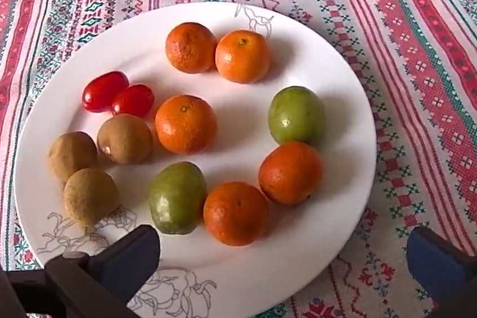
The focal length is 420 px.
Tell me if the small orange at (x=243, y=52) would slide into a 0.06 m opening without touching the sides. yes
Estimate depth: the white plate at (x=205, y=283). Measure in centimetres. 17.9 cm
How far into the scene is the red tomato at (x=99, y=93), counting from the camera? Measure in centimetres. 22.6 cm
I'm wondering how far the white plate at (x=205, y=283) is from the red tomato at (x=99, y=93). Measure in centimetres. 12.5 cm
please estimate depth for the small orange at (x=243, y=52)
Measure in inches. 9.1 in
